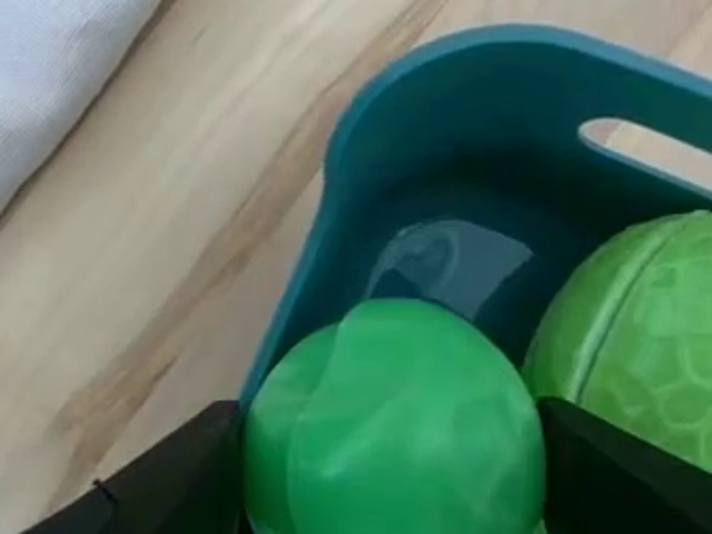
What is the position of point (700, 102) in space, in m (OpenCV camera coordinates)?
(0.045, -0.021, 0.092)

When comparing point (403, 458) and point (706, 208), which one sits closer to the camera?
point (403, 458)

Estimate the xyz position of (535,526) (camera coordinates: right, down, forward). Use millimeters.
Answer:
(23, 34, 89)

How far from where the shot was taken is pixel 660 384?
0.325 feet

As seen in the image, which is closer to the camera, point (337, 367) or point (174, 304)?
point (337, 367)

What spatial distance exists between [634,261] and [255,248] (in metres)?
0.072

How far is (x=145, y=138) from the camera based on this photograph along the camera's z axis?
0.459ft

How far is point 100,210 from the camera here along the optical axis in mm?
138

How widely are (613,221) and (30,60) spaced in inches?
4.43

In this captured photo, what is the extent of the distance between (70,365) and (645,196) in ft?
0.376

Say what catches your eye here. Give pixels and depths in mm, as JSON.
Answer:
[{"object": "bright green ball", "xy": [395, 463], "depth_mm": 78}]

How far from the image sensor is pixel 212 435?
8.7cm

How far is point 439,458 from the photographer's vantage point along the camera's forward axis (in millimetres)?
79

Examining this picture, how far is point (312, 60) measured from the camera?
0.144m

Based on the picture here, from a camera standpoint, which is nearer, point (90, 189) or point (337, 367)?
point (337, 367)

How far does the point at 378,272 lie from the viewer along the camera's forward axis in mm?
139

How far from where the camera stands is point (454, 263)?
14.0cm
